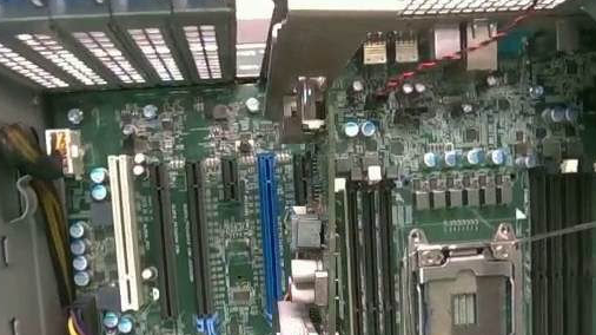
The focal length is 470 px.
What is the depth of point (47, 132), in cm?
23.7
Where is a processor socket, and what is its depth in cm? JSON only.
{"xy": [464, 324], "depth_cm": 28.0}
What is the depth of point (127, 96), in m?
0.260
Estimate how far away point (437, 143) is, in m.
0.273
